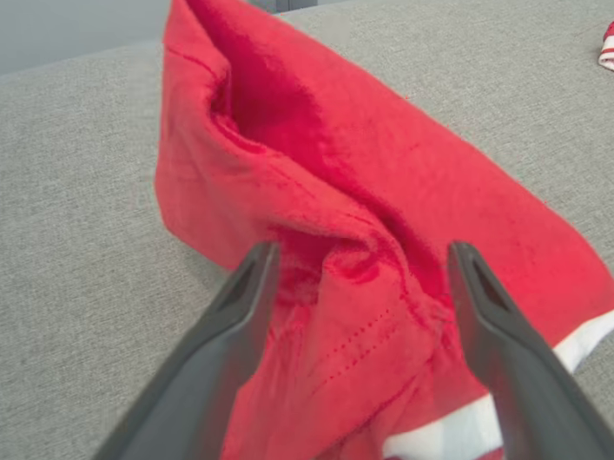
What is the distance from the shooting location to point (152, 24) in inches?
23.37

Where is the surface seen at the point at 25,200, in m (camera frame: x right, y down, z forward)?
(-0.151, -0.016, 0.240)

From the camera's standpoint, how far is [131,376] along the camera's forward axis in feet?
0.622

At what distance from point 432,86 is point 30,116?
0.263 meters

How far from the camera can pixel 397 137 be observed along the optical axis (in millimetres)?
123

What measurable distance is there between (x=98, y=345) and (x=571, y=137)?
0.975 ft

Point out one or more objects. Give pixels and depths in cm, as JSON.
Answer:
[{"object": "garment", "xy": [350, 167], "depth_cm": 11.8}]

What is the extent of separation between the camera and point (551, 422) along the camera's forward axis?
2.32 inches

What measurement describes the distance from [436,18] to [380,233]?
303mm

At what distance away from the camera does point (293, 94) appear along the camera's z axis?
119 millimetres

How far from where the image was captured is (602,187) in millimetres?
241

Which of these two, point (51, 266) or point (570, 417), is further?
point (51, 266)

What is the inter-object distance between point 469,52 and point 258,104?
9.98 inches

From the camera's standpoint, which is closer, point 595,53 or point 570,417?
point 570,417

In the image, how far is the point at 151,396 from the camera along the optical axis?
0.068 m

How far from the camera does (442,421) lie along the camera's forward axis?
0.348ft

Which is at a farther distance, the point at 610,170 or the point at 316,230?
the point at 610,170

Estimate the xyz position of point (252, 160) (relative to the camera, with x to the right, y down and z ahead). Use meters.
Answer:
(-0.014, -0.018, 0.110)
